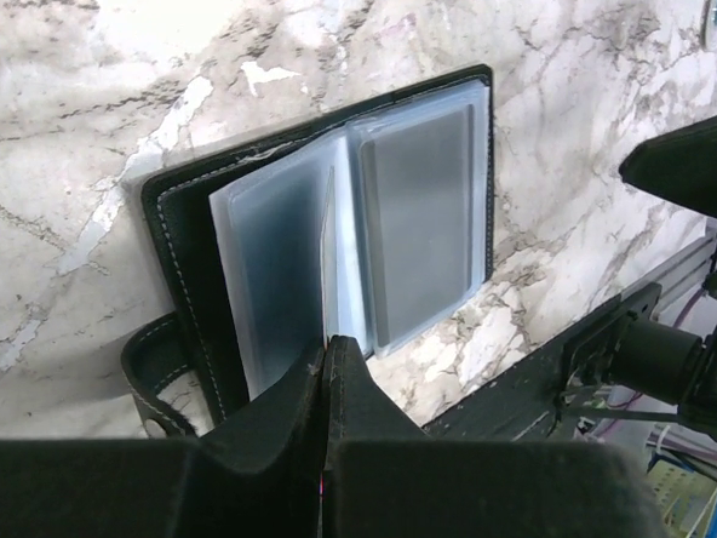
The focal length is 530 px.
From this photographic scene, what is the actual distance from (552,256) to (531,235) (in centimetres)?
3.9

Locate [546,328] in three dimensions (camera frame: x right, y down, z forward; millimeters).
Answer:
(131, 42, 364)

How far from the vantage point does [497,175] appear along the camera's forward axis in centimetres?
26.3

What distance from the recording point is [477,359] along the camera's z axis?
304 mm

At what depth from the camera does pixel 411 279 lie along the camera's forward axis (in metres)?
0.215

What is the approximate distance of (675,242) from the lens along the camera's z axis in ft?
1.794

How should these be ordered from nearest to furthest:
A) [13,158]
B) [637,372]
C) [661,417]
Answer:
[13,158]
[661,417]
[637,372]

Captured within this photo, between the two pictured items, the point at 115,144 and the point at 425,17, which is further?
the point at 425,17

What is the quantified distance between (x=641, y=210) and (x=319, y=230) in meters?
0.358

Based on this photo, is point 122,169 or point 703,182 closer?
point 122,169

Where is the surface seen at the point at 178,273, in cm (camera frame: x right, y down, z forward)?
(-5.1, 0.1, 14.8)

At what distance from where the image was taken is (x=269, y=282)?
169 mm

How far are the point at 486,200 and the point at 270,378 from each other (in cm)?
12.9

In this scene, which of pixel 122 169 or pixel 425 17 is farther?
pixel 425 17

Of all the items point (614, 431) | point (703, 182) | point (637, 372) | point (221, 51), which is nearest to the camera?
point (221, 51)

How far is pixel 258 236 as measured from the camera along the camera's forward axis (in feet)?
0.526

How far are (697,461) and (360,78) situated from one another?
0.776 meters

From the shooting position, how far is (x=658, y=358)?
423 millimetres

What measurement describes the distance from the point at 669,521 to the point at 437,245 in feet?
2.302

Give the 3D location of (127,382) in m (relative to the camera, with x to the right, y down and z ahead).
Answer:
(-0.062, 0.030, 0.138)

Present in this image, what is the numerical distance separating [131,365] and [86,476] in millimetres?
122

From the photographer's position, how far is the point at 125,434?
0.155 meters

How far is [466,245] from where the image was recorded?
0.236m
